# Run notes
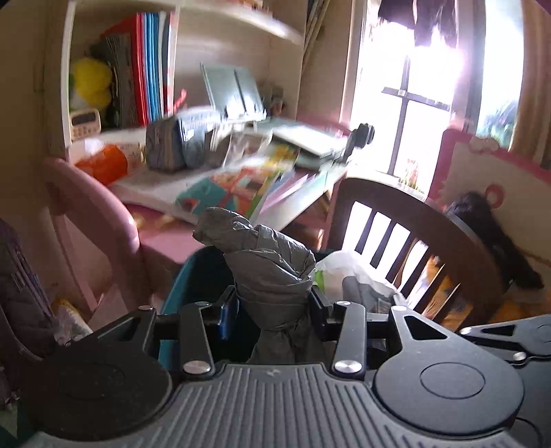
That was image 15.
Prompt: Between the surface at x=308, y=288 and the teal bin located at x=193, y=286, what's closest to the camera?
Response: surface at x=308, y=288

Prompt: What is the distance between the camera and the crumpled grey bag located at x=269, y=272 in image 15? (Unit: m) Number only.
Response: 0.132

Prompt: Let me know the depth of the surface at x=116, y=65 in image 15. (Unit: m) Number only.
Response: 0.421

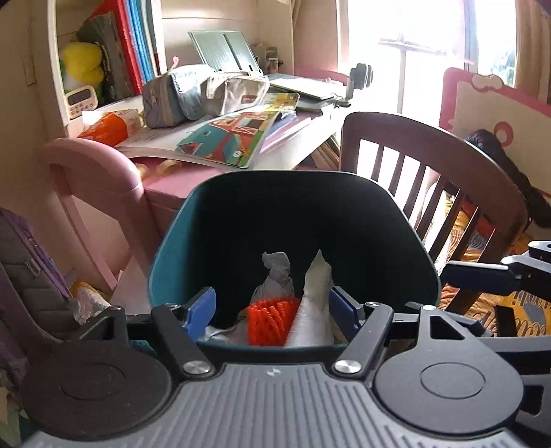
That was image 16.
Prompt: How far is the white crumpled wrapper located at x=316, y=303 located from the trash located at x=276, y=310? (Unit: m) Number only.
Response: 0.038

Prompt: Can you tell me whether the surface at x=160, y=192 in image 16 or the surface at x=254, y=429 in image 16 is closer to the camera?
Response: surface at x=254, y=429 in image 16

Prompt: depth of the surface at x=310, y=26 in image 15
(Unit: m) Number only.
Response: 1.006

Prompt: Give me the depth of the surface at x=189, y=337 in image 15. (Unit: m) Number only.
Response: 0.074

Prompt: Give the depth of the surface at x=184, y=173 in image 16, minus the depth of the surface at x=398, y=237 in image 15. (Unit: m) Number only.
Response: -0.217

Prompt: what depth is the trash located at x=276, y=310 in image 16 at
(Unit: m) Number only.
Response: 0.216

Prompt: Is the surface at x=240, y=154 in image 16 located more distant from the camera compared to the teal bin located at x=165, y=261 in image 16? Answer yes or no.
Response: yes

